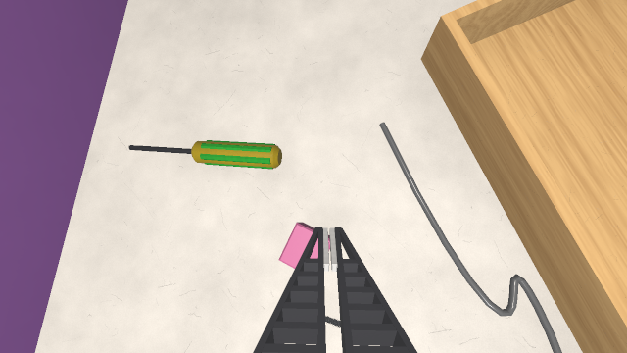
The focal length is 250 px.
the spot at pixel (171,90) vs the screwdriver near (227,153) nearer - The screwdriver near (227,153)
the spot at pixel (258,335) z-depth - 0.187 m
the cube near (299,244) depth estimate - 0.168 m
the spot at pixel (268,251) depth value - 0.197 m
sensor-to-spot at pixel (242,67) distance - 0.229 m
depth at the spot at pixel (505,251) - 0.176 m
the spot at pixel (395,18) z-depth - 0.218 m
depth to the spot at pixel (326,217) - 0.196 m
